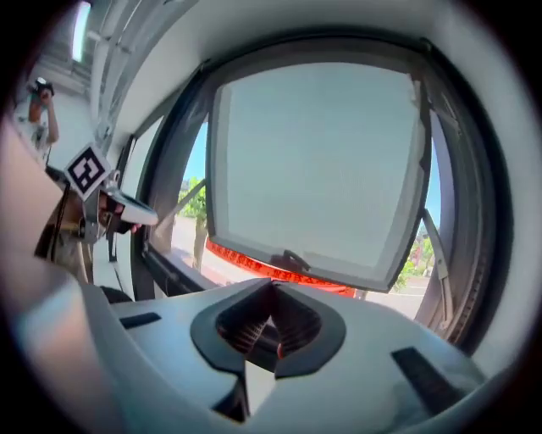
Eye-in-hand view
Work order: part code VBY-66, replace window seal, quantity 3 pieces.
**Question:** Out of the spot at pixel <252, 220> and the spot at pixel <334, 226>, which one is the farther away?
**Answer:** The spot at pixel <252, 220>, by depth.

**Question:** I need the actual distance from the spot at pixel <334, 226> to the spot at pixel <330, 173>, not the on-screen one.
**Answer:** Straight line: 16.9 cm.

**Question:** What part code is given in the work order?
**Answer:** The part code is VBY-66.

**Question:** Now find how far the spot at pixel <348, 275> is from the handle at <291, 259>.
**Answer:** Roughly 21.6 cm.

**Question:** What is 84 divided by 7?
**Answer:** 12

**Question:** Is the gap between the camera and the handle at <291, 259> smaller than 92 cm? (yes/no)
**Answer:** Yes

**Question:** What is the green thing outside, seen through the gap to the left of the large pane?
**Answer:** A tree

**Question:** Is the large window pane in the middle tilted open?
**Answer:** Yes, it is open

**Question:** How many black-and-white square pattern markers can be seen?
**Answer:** Just one

